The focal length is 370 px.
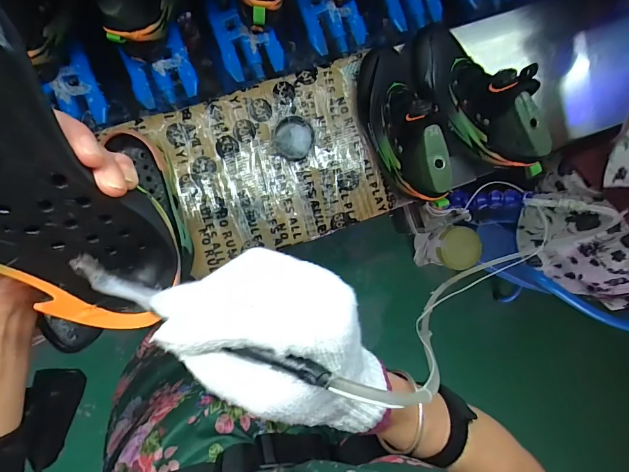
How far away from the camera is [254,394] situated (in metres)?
0.204

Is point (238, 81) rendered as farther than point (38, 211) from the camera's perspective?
Yes

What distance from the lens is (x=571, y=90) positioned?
1.336 metres

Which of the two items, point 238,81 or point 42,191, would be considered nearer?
point 42,191

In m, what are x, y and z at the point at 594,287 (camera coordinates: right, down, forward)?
(0.643, 0.118, 0.849)

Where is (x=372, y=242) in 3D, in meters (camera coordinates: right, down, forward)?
(0.210, 0.024, 1.331)

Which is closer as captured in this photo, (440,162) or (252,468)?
(252,468)

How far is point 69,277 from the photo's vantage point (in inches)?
8.93

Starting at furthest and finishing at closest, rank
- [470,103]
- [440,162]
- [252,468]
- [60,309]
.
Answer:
[470,103], [440,162], [252,468], [60,309]

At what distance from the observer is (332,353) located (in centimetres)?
18.8

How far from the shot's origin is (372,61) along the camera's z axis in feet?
1.751

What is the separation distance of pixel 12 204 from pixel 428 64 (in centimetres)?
54.4

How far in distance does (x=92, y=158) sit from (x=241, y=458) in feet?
0.792

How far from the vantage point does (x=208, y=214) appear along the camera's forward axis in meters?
0.545

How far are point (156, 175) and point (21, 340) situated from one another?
321 mm

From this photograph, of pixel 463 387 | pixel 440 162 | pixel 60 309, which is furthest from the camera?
pixel 463 387

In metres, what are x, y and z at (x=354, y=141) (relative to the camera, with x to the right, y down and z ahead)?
(0.062, -0.146, 0.575)

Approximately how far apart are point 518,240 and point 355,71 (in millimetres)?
588

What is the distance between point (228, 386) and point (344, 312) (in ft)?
0.252

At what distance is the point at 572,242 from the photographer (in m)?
0.796

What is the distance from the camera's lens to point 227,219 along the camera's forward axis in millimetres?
550

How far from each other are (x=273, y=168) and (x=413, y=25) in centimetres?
33.7

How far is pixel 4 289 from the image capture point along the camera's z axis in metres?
0.217
